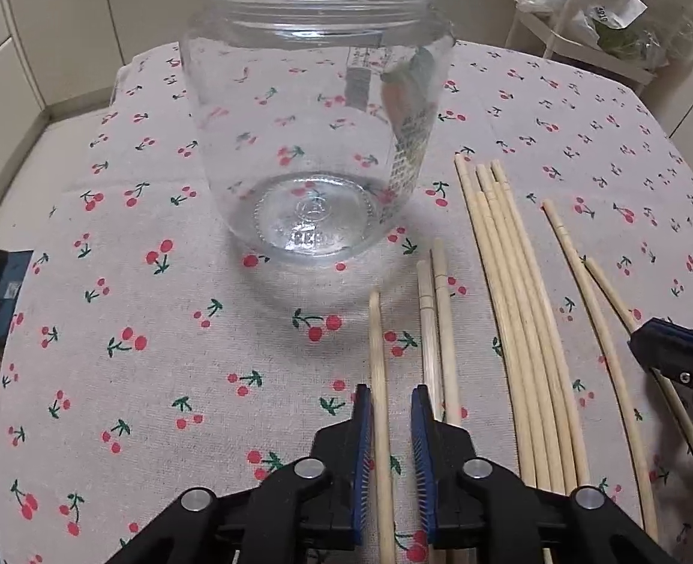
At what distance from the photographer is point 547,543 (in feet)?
0.181

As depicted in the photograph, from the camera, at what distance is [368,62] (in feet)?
0.256

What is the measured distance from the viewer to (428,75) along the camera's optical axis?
0.091m

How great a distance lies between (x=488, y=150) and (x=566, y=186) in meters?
0.054

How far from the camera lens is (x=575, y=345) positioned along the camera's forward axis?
0.467 feet

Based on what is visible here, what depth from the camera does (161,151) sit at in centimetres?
18.9

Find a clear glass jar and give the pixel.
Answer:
(317, 112)

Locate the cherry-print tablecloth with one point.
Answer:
(119, 274)

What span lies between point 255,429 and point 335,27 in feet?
0.404

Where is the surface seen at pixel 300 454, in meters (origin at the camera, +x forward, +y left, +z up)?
(0.117, 0.017, -0.059)

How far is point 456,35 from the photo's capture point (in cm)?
81.4

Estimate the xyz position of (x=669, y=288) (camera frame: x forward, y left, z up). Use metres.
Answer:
(0.162, -0.194, 0.000)

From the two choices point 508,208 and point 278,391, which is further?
point 508,208

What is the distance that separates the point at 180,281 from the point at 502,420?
14.3 centimetres

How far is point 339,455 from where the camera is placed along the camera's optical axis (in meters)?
0.082

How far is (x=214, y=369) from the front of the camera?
0.429 feet

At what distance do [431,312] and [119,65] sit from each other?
120.3 centimetres

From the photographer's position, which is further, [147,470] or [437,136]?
[437,136]

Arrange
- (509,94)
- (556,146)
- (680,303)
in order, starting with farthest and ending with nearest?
(509,94) > (556,146) > (680,303)
